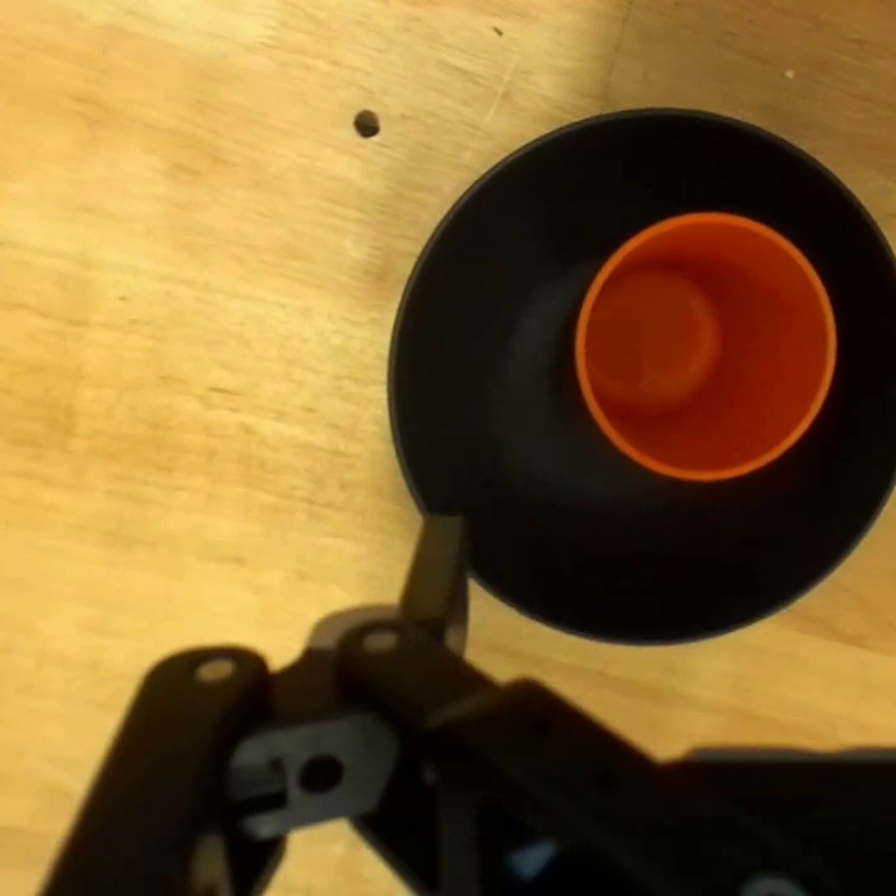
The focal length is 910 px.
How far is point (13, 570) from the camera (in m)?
0.352
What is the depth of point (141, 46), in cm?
32.2
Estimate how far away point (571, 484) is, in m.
0.357
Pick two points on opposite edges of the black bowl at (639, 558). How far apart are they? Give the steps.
Actual size ~ 17.7 cm
Edges: (493, 169), (818, 581)
Apparent size = sqrt((818 - 493)**2 + (581 - 169)**2) = 525 px
